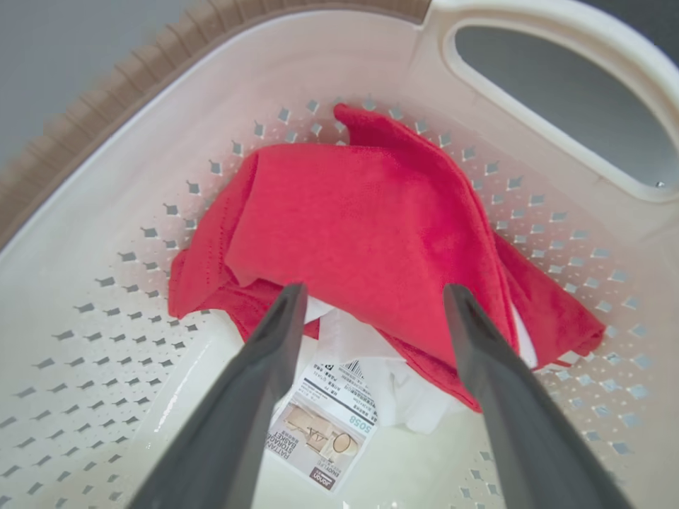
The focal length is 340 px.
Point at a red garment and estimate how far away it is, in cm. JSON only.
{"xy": [356, 218], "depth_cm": 15.1}
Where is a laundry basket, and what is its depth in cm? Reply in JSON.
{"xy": [73, 375], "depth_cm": 16.2}
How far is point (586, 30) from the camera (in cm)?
9.1
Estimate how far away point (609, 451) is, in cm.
14.3
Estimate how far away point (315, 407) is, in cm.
23.3
